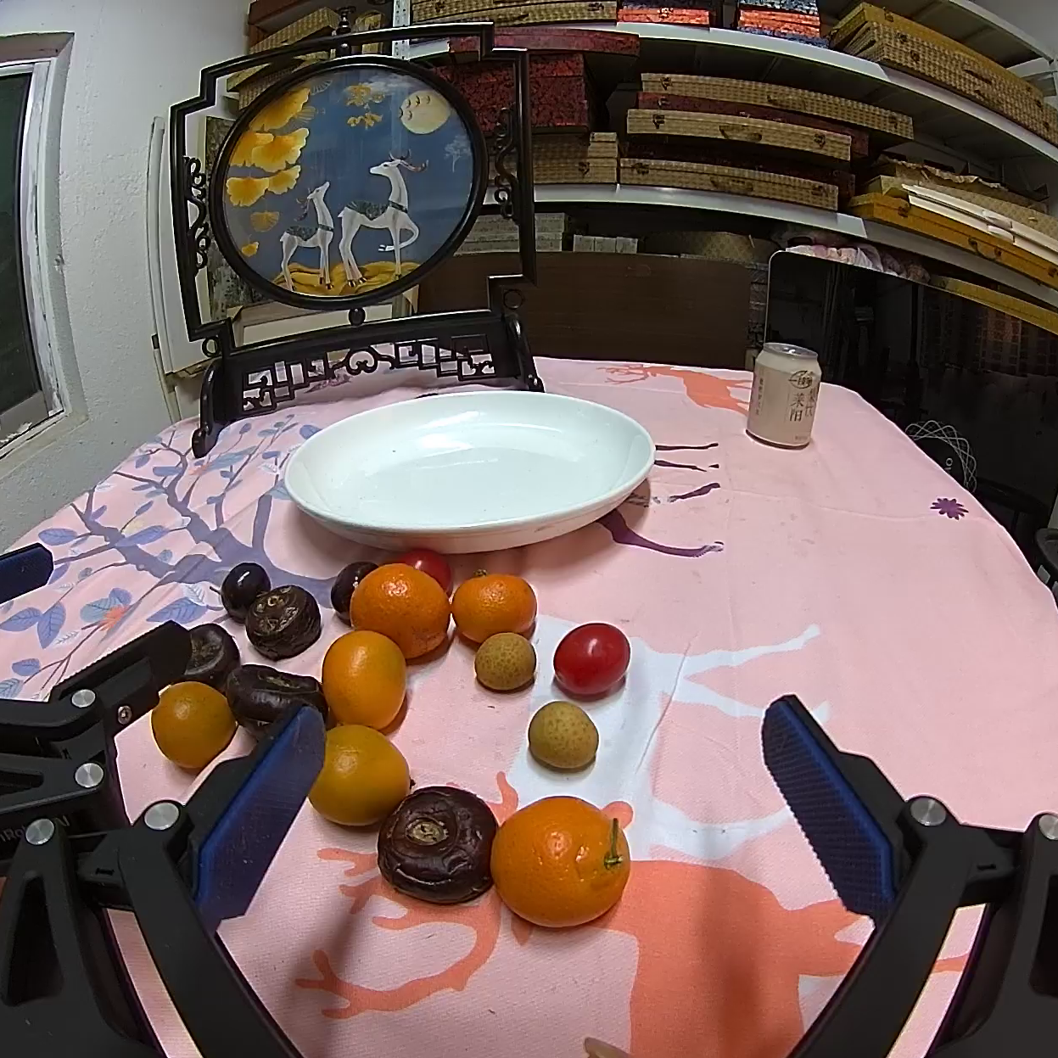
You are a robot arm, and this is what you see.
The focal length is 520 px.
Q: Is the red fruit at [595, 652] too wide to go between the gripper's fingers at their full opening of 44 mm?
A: no
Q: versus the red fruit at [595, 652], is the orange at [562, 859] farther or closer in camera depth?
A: closer
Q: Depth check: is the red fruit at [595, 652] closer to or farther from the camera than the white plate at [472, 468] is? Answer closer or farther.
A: closer
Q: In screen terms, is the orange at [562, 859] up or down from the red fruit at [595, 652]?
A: down
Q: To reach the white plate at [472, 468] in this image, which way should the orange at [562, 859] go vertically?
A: up
